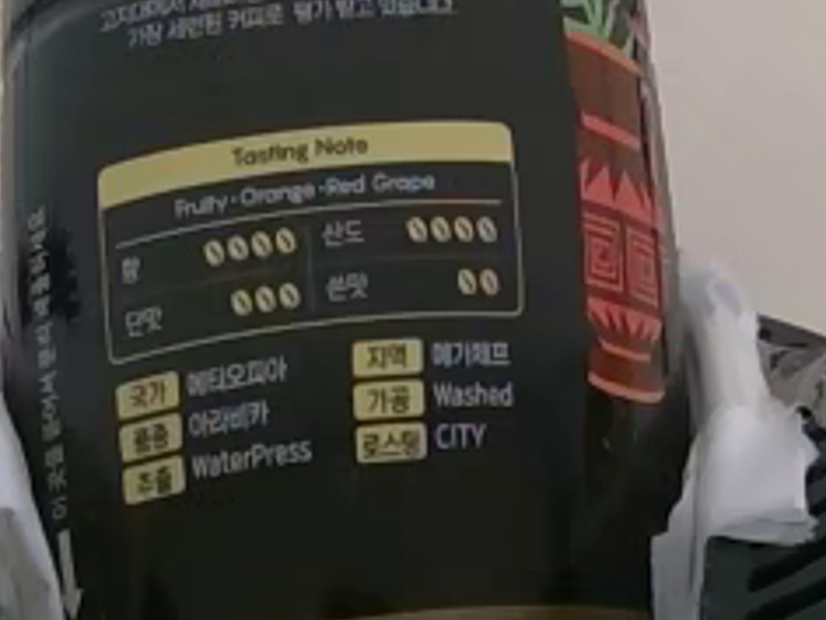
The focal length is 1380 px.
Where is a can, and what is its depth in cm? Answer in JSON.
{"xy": [344, 348], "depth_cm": 9.7}
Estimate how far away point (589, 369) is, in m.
0.101
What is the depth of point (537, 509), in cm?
9.7
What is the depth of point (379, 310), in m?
0.098
